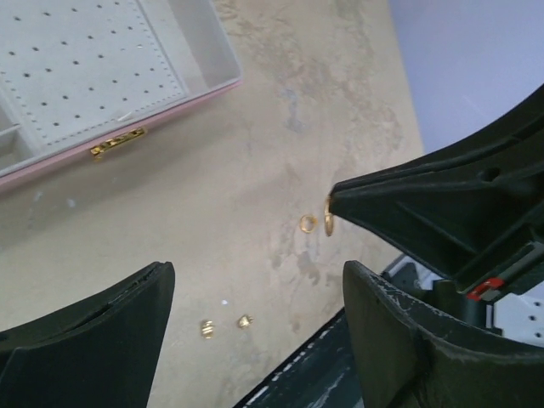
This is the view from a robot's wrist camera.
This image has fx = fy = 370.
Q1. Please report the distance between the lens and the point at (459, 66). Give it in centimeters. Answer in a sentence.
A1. The camera is 64 centimeters from the point at (459, 66).

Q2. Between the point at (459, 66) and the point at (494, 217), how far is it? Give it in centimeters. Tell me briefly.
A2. approx 57 centimeters

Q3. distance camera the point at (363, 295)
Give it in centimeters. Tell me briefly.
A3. Around 12 centimeters.

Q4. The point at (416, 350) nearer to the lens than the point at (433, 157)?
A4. Yes

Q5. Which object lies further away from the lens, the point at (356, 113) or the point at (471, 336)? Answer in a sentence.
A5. The point at (356, 113), it's more distant.

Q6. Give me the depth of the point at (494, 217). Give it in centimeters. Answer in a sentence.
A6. I'd estimate 18 centimeters.

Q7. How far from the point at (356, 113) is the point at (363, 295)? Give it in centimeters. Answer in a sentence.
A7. It's about 48 centimeters.

